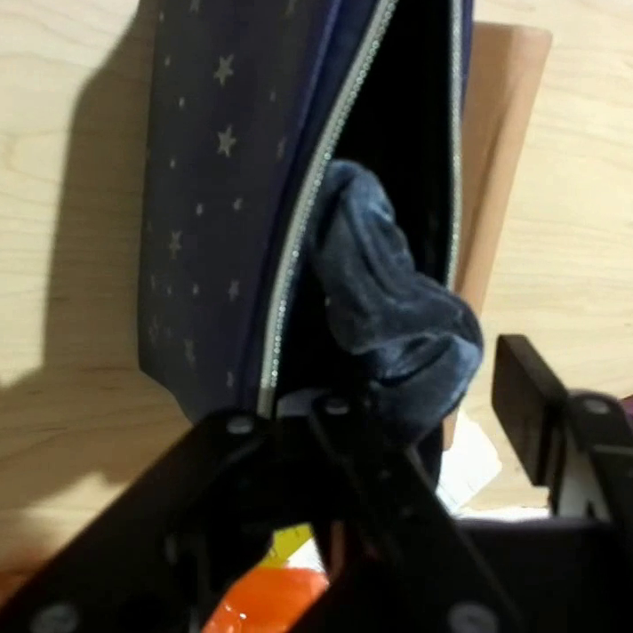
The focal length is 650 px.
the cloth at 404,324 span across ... 23 millimeters.
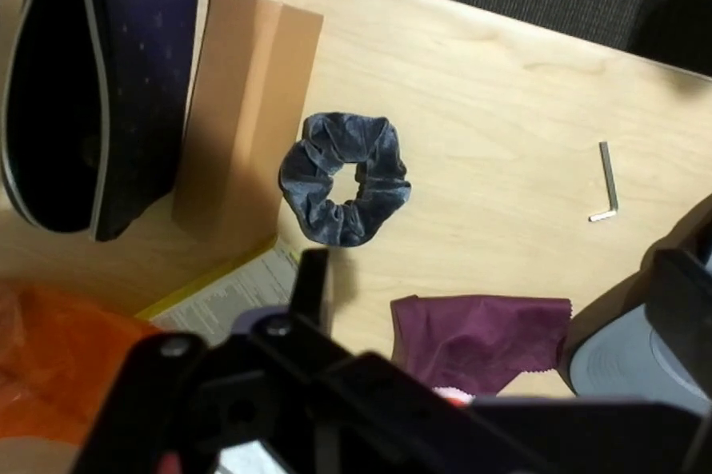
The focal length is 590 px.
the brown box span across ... 69 millimeters.
